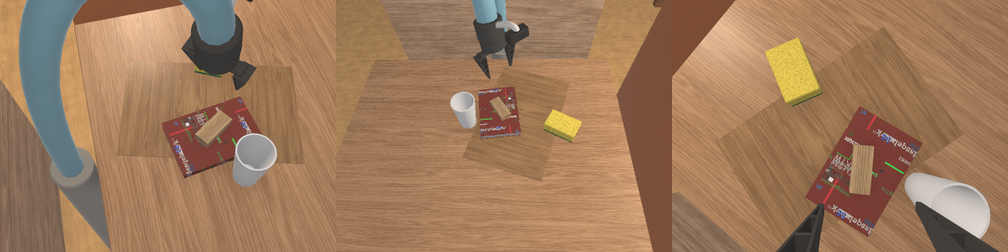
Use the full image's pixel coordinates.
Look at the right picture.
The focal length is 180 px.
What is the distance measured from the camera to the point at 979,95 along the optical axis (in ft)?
1.08

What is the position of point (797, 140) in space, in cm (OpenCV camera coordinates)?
(-8.1, 2.8, 33.3)

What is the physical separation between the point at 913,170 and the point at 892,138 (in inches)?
2.95

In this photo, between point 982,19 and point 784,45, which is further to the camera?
point 982,19

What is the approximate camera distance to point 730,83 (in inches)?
13.58

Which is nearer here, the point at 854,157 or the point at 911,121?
the point at 854,157

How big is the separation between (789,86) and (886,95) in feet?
0.58

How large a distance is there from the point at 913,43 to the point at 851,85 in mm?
143

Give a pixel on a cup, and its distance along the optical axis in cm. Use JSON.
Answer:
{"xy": [950, 201], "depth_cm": 26.8}

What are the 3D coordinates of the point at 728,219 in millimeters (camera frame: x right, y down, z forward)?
(-208, 175, 331)

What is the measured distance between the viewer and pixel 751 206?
0.33m

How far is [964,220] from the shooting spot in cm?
23.4

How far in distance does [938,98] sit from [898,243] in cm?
27.5

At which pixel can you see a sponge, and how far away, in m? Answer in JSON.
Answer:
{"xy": [794, 72], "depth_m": 0.302}

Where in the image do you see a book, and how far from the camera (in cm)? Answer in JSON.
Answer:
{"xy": [884, 175], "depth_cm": 30.9}

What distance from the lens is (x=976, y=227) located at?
0.22m

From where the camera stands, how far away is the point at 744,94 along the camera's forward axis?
0.34 m

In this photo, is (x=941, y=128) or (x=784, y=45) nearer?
(x=784, y=45)

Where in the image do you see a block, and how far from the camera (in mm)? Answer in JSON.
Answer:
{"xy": [861, 169], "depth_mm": 292}

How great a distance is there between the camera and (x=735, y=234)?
32.9 cm

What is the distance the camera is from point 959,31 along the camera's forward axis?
13.26 inches
